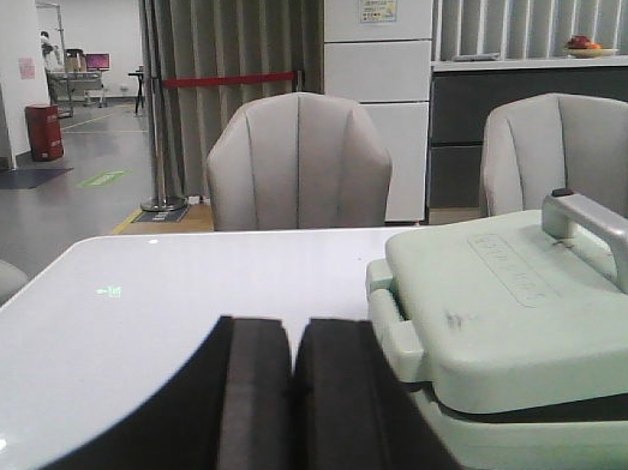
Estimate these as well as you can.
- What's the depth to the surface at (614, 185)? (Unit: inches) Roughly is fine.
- Approx. 54 inches
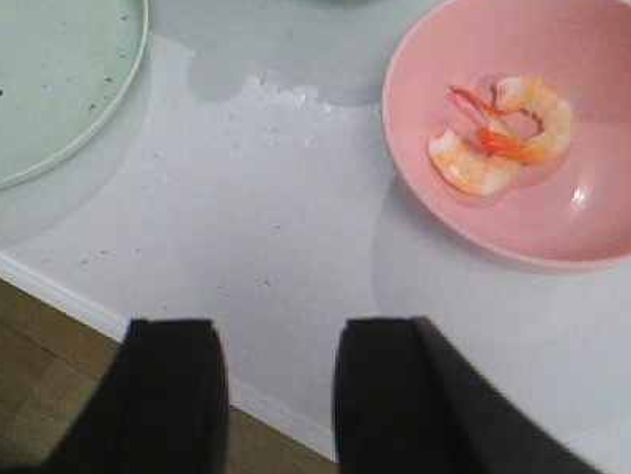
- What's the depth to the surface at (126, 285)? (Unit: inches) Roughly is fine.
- Approx. 14 inches
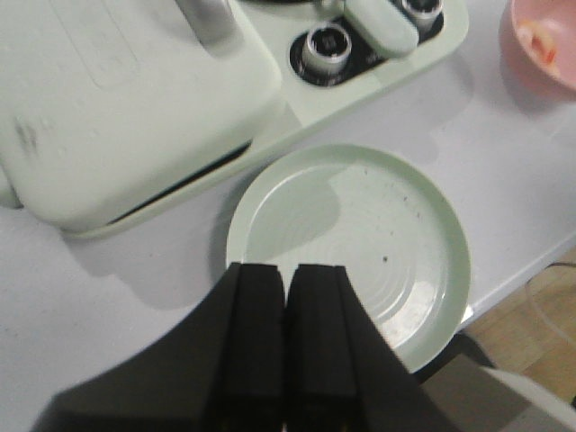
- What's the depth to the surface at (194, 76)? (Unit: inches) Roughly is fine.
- Approx. 10 inches
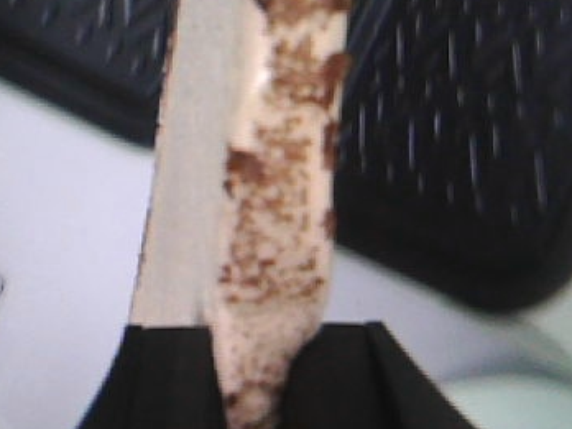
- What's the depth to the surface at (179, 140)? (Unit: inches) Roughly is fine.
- Approx. 5 inches
